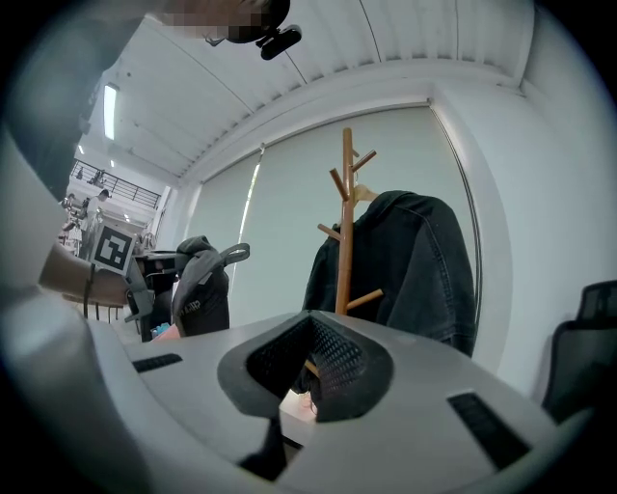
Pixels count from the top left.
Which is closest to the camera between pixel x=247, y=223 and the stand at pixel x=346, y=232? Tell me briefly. Looks like the stand at pixel x=346, y=232.
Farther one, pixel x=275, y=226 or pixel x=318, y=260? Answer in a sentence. I'd go with pixel x=275, y=226.
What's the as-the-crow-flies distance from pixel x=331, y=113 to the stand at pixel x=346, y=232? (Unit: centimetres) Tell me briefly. Approximately 144.9 centimetres.
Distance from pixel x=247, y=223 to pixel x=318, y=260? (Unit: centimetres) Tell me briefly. About 111.7 centimetres, straight-line.
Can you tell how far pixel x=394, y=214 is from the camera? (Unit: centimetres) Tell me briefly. About 25.3 centimetres from the camera.
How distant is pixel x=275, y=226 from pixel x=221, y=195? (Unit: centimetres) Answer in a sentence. That's roughly 137.4 centimetres.
